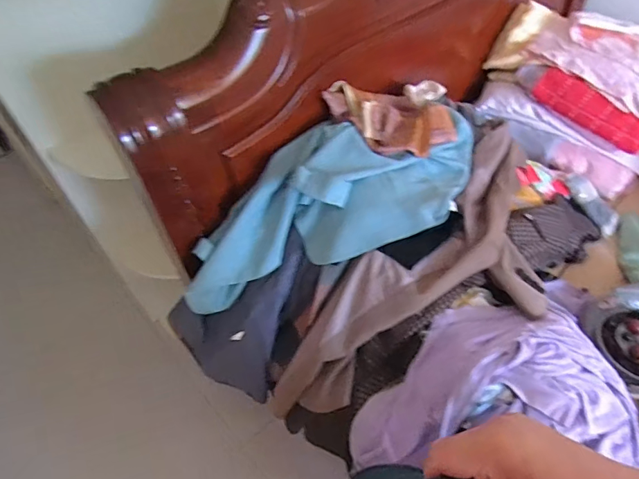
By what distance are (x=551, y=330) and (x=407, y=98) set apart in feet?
2.147

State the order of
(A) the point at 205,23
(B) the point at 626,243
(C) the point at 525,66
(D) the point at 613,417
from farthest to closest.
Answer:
(C) the point at 525,66
(B) the point at 626,243
(A) the point at 205,23
(D) the point at 613,417

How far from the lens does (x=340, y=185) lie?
92.0cm

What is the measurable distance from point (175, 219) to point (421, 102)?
25.70 inches

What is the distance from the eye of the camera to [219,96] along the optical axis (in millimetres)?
887

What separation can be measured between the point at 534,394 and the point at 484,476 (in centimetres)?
54.1

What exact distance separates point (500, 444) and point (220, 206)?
814mm

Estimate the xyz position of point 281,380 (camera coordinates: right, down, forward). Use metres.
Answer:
(-0.086, 0.317, 1.002)

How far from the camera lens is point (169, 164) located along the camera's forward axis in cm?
89.0

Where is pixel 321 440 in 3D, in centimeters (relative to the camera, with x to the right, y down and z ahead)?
(0.4, 44.4, 98.1)

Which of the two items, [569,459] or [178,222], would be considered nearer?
[569,459]

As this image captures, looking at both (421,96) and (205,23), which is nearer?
(205,23)

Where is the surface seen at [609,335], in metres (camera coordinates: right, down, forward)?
(0.603, 0.200, 0.907)

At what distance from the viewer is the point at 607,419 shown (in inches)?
29.67

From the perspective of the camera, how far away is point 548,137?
1.251 meters

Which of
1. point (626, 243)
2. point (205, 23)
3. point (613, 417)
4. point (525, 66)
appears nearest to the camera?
point (613, 417)

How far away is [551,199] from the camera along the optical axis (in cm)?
110.7

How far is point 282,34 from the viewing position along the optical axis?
0.923 m

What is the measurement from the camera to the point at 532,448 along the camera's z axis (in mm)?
278

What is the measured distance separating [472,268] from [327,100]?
50.4 centimetres

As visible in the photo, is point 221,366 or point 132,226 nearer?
point 221,366

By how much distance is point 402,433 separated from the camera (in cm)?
84.9
